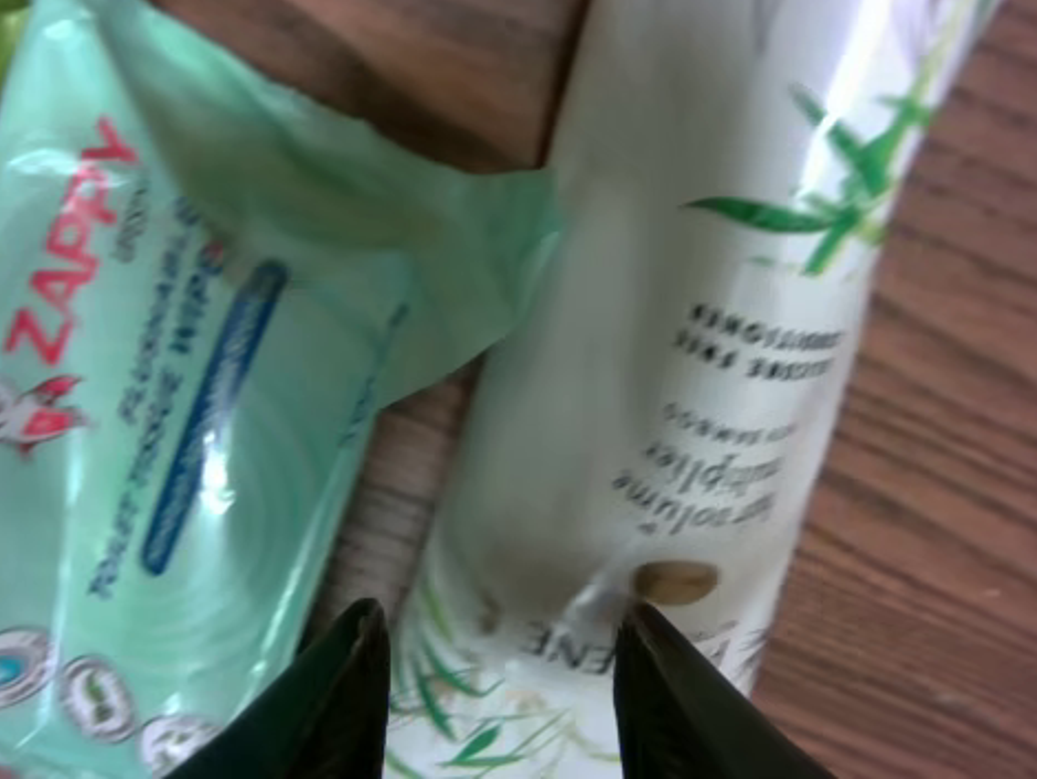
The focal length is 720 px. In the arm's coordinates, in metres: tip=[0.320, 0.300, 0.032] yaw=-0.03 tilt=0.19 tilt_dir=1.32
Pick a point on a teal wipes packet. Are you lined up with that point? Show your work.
Teal wipes packet: at (237, 272)
Going straight down, the gripper lands at: (494, 593)
Error right in the picture ≈ -0.040 m
Error up in the picture ≈ 0.046 m
Picture right, in the arm's axes = (cos(yaw), sin(yaw)) = (cos(-0.03), sin(-0.03)) = (1.000, -0.030)
Picture up, in the arm's axes = (-sin(yaw), cos(yaw)) = (0.030, 1.000)
Move = error right * picture right + error up * picture up = -0.040 * (1.000, -0.030) + 0.046 * (0.030, 1.000) = (-0.039, 0.047) m
Target = tip + move = (0.320, 0.300) + (-0.039, 0.047) = (0.281, 0.347) m
Length of the move = sqrt((-0.039)^2 + 0.047^2) = 0.061 m
Lined up (within 0.02 m)? 0.061 >= 0.02, so no
